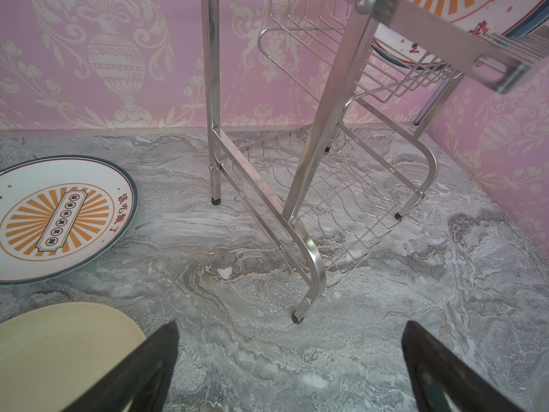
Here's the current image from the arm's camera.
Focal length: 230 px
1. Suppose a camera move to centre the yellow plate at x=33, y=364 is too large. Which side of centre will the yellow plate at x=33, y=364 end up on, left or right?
right
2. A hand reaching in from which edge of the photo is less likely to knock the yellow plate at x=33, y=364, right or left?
right
